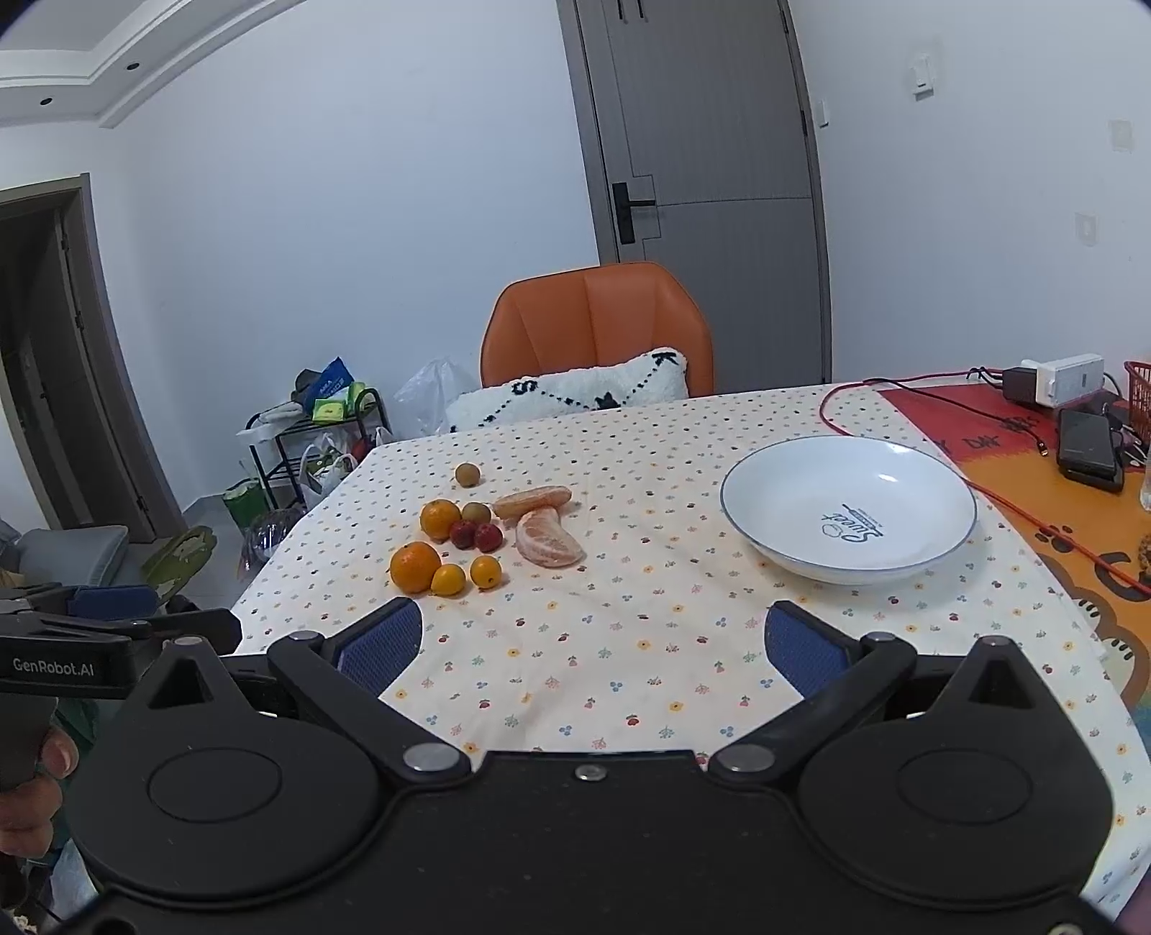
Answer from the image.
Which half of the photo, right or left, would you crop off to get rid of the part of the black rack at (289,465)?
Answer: left
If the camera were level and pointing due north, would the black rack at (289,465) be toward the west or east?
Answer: west
